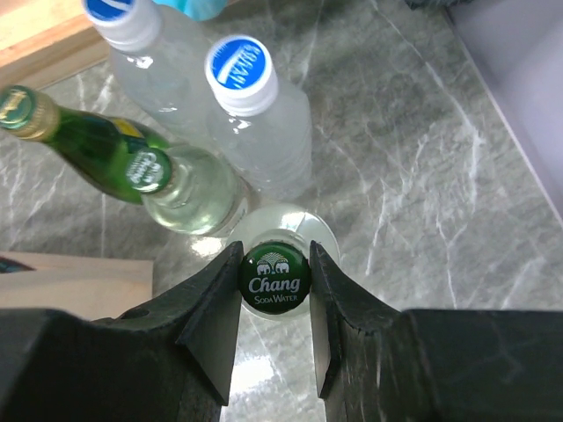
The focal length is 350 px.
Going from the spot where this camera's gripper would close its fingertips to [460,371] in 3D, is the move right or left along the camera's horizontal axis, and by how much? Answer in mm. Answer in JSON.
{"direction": "right", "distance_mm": 20}

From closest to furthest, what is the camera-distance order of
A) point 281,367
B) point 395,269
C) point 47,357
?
point 47,357, point 281,367, point 395,269

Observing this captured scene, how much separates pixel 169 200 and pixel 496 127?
326 millimetres

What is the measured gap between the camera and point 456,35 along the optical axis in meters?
0.36

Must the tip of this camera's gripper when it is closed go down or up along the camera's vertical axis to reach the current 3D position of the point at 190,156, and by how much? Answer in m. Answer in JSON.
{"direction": "up", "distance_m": 0.052}

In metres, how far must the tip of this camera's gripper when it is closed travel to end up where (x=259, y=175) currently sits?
0.09

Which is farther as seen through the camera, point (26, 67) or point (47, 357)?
point (26, 67)

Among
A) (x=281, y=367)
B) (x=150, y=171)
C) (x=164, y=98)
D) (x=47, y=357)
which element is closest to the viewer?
(x=47, y=357)

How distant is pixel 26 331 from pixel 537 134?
43.1 cm

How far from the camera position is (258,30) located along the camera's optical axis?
37.7cm

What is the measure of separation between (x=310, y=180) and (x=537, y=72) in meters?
0.24

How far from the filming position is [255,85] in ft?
0.49

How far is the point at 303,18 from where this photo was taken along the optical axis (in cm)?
37.5

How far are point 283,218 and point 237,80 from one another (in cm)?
6.5

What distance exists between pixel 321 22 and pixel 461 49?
0.495ft

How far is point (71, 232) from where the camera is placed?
36.7cm

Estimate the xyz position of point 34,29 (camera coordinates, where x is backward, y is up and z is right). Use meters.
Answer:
(-0.390, 0.205, -0.289)

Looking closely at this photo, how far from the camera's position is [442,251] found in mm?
339

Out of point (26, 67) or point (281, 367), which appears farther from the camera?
point (26, 67)

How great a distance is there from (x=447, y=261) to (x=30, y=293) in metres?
0.34

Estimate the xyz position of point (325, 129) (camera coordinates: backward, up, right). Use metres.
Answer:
(-0.360, 0.083, 0.038)

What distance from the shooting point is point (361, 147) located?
35.5cm

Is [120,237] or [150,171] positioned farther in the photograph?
[120,237]

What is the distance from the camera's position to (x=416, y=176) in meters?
0.35

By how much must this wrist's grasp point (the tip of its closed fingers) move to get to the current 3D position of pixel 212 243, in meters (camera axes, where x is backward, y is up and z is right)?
(-0.206, -0.017, -0.073)

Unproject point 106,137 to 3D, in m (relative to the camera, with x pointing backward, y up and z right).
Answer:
(-0.232, 0.048, -0.123)

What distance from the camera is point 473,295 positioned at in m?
0.33
